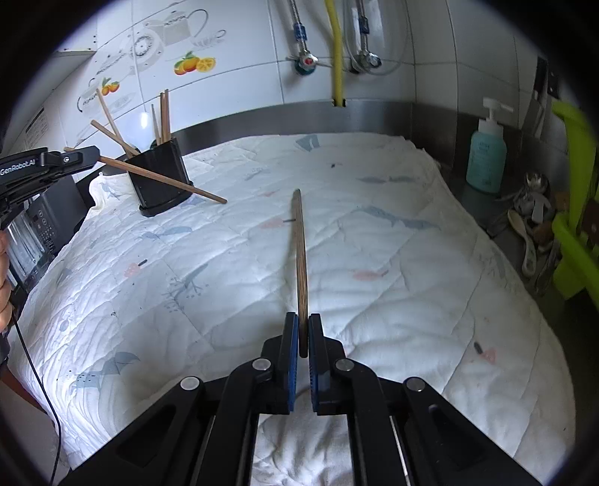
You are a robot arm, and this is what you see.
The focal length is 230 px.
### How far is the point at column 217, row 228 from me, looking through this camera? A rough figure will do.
Approx. 256 mm.

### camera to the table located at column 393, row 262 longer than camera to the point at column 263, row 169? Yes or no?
No.

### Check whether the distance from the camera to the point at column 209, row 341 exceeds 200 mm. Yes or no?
No.

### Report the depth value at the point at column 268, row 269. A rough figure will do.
Approx. 189 mm.

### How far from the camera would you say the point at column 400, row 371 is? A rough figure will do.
Approx. 111 mm.

